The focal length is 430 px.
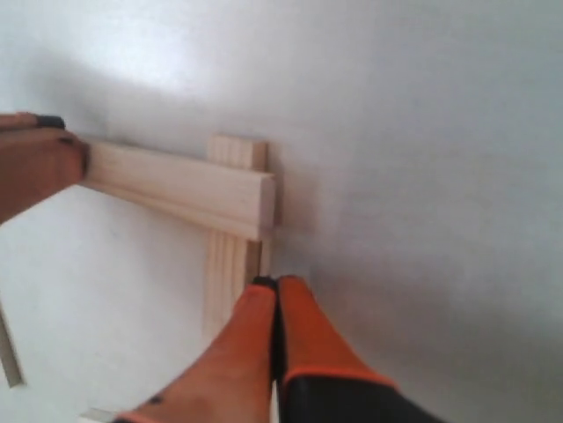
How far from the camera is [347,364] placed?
0.076 metres

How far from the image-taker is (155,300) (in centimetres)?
17.2

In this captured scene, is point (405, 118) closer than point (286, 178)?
Yes

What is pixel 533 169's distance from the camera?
0.313 feet

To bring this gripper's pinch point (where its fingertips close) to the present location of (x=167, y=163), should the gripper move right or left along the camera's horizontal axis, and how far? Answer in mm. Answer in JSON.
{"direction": "left", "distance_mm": 35}

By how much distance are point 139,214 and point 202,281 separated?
0.123 ft

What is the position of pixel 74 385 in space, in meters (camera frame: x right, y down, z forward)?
(-0.102, 0.095, 0.218)

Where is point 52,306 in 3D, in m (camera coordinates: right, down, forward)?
(-0.112, 0.055, 0.214)

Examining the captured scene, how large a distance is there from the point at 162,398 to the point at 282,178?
0.077 meters

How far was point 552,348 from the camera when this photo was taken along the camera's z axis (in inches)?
3.99

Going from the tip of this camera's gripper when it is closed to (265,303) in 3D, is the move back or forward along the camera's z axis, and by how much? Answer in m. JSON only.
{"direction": "back", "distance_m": 0.022}

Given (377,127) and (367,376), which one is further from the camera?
(377,127)

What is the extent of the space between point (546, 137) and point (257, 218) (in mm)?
72

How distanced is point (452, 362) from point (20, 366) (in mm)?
235

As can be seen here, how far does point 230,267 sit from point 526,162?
86mm

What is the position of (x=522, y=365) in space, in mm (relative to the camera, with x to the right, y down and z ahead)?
(59, 41, 106)

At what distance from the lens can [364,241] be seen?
12.1cm

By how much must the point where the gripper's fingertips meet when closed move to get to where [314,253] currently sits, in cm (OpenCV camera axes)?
(1.1, -1.4, 1.0)

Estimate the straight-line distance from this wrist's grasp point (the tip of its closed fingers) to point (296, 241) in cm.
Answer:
2.2

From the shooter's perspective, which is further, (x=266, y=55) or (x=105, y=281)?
(x=105, y=281)

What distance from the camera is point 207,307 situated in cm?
14.5

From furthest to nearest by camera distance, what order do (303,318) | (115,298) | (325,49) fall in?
(115,298), (325,49), (303,318)

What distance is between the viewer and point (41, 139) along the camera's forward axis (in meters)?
0.135

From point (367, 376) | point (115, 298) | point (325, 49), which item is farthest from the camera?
point (115, 298)

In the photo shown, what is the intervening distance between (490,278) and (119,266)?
0.139m

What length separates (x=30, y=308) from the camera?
8.92 inches

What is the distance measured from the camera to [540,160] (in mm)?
94
